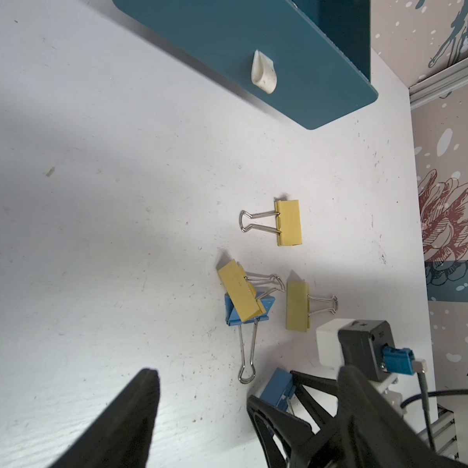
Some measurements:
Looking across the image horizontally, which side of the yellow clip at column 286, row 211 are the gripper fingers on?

left

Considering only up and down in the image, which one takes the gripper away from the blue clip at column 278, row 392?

up

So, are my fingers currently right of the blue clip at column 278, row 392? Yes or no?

No

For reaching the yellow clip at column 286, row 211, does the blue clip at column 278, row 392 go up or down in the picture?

up

